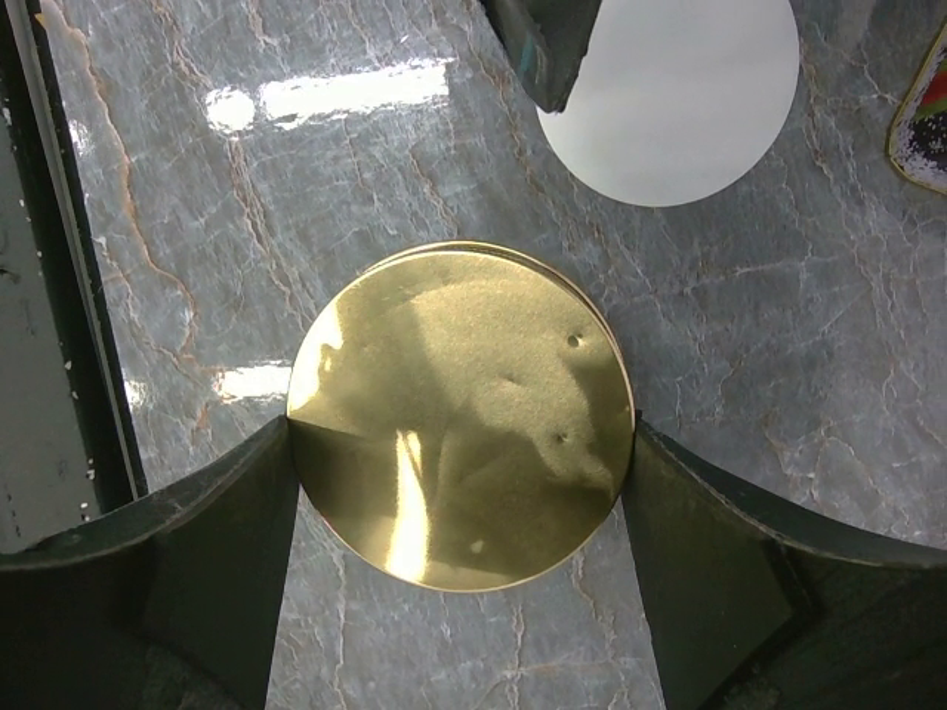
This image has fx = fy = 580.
The real-world width of the shiny gold metal lid near (462,413) is close to 7.9 cm.
Measured in 3D, the distance from the shiny gold metal lid near (462,413) to the white disc near (685,85) is 12.9 cm.
In terms of distance to the camera, between the white disc and the shiny gold metal lid near (462,413) the larger belongs to the white disc.
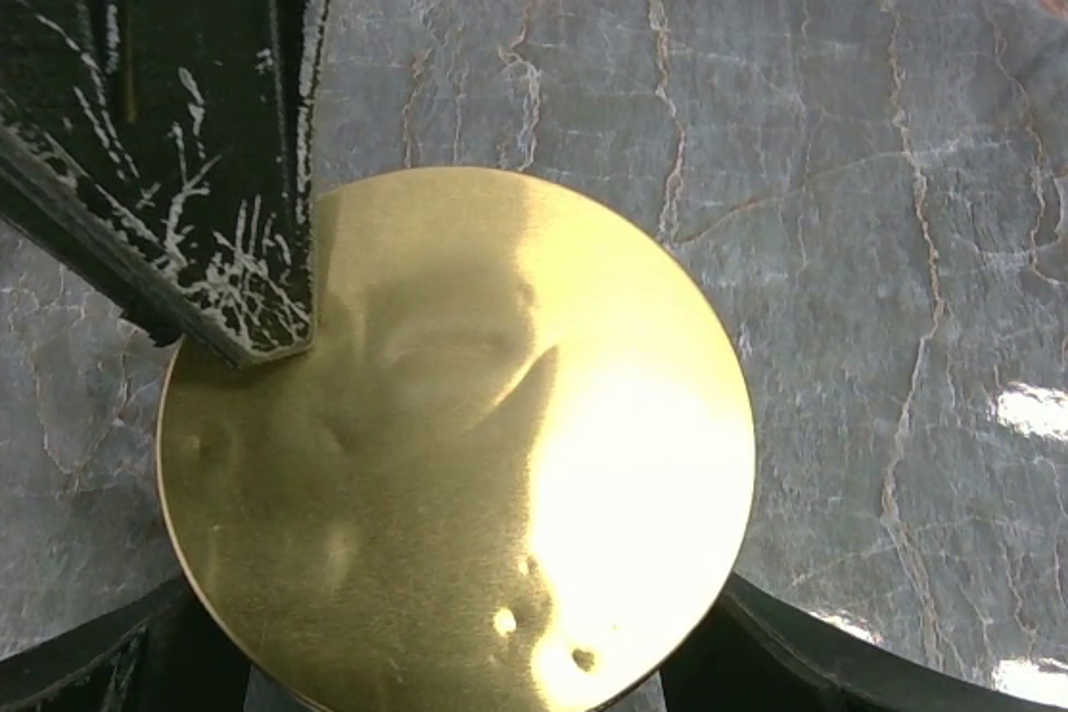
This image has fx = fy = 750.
The real-world width of the round gold lid is close to 8.0 cm.
